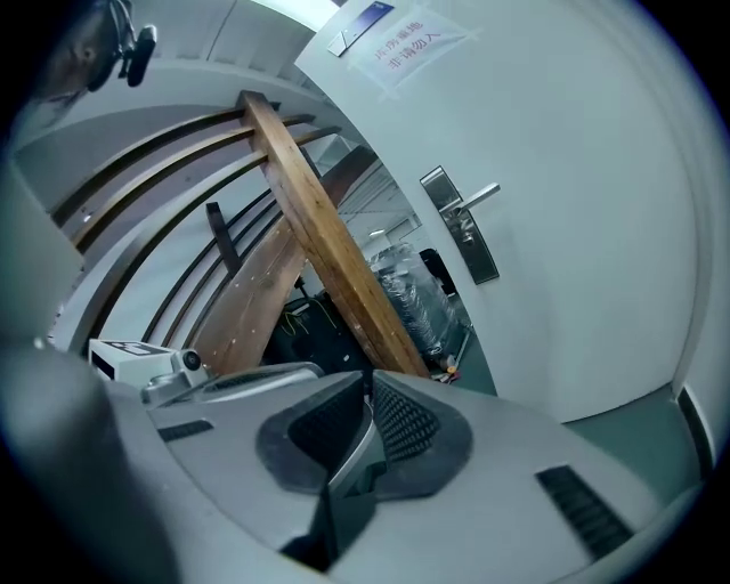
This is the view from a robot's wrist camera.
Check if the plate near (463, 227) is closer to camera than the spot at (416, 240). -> Yes.
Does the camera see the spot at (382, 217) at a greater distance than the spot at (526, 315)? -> Yes.
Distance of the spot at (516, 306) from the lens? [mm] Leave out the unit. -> 401
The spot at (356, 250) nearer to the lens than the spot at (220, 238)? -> Yes.
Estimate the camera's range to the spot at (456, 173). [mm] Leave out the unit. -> 362
